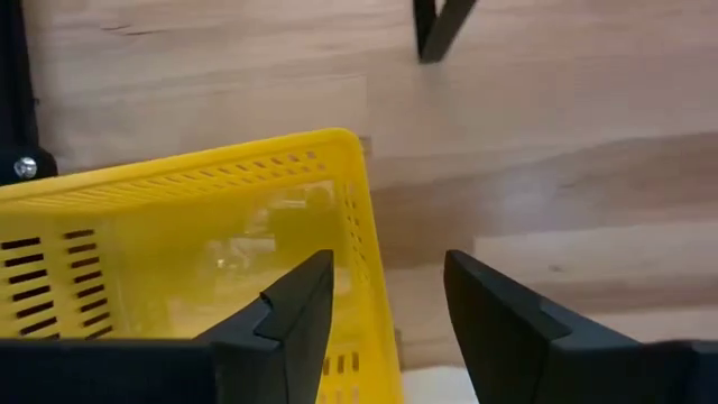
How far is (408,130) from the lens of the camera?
190mm

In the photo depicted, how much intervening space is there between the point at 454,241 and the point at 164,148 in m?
0.166

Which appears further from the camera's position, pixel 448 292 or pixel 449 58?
pixel 449 58

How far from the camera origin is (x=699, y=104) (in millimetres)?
181

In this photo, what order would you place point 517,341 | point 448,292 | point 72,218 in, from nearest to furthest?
1. point 517,341
2. point 448,292
3. point 72,218

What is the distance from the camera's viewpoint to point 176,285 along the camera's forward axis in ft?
0.637

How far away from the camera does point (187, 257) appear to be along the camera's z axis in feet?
0.632

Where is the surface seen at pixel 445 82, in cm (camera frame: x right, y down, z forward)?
(4.3, -6.3, 18.6)

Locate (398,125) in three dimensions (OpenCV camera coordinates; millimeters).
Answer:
(20, -42, 190)

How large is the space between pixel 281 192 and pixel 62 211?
0.328ft

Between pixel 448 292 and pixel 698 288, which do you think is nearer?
pixel 448 292

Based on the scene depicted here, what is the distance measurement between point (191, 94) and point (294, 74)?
0.058 metres

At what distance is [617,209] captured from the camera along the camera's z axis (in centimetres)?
18.7

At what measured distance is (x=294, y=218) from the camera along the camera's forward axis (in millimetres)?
188

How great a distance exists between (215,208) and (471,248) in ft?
0.448

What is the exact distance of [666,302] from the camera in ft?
0.621

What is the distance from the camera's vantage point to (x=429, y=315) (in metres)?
0.197
